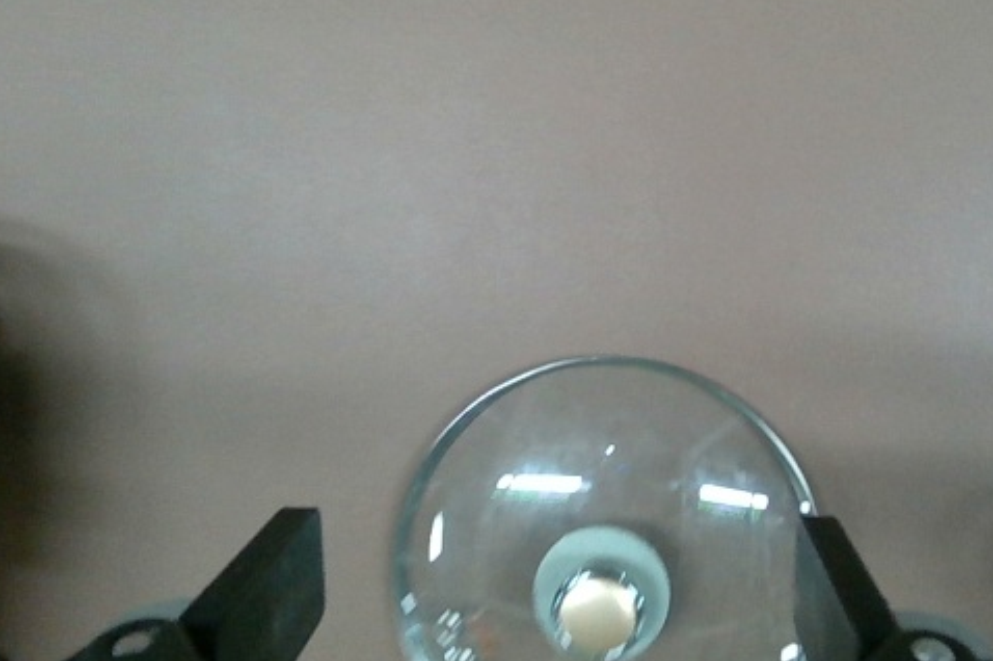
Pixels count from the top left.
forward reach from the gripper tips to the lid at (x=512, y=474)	28.2 cm
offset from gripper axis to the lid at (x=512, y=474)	left by 4.6 cm, down by 8.7 cm
